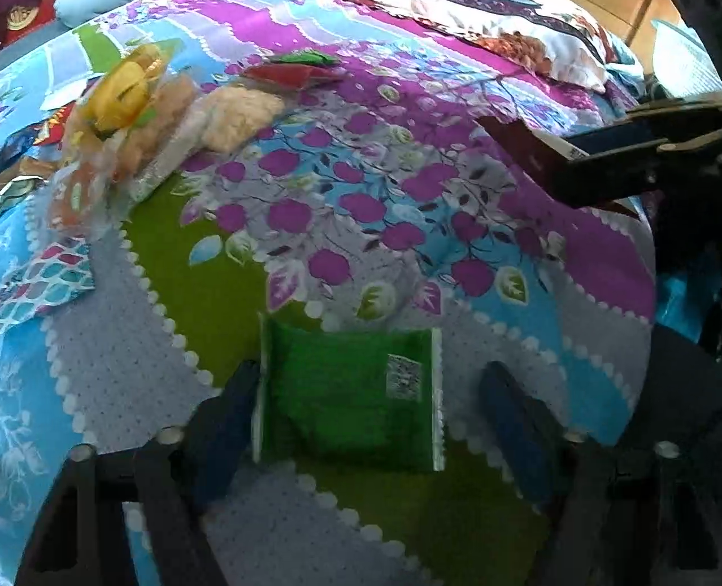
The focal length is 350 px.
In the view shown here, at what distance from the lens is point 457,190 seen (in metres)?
0.181

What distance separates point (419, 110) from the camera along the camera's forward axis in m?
0.240

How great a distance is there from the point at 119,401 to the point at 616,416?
210 mm

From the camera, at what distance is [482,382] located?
0.379 feet

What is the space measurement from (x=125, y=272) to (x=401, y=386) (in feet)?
0.418

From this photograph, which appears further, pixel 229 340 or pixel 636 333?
pixel 636 333

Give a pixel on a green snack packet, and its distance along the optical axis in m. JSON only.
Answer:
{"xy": [351, 398], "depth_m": 0.107}

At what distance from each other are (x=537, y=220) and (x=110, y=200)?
0.237m

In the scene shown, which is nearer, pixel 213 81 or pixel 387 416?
pixel 387 416

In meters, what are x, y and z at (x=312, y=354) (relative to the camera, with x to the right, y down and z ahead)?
(-0.016, 0.020, 0.113)

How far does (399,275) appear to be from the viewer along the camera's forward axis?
0.468 feet

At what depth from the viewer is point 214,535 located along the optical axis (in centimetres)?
8.4

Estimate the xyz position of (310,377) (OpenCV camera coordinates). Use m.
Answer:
(-0.016, 0.027, 0.109)

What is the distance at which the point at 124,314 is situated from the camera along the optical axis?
120mm

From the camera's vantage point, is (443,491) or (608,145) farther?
(608,145)

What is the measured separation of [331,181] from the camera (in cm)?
17.7

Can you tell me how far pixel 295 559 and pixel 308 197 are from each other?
0.155 meters

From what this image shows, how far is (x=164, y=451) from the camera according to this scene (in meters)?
0.066
